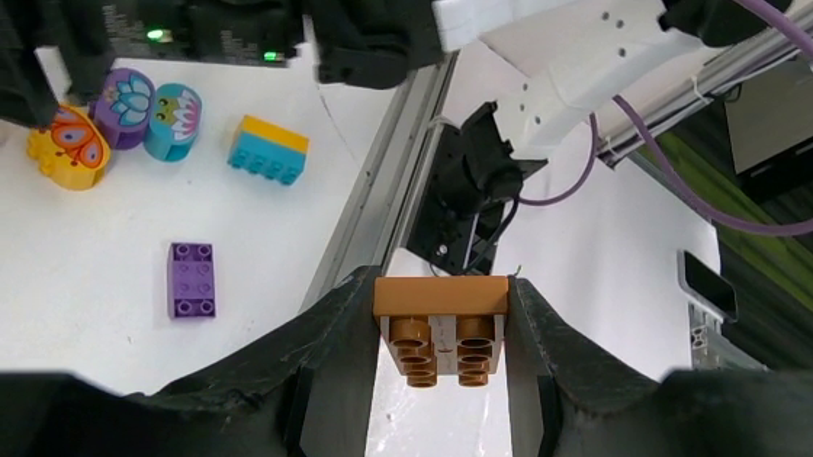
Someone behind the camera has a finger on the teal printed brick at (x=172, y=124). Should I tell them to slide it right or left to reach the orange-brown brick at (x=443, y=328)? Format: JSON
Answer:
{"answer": "right"}
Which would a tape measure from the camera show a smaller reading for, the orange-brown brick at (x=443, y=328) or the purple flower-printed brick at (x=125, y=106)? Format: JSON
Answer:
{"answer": "the orange-brown brick"}
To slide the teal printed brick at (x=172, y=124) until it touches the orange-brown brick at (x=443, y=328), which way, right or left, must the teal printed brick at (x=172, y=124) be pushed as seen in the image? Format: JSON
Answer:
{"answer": "right"}
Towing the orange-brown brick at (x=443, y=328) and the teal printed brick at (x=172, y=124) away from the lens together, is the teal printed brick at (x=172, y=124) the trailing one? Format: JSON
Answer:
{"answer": "no"}
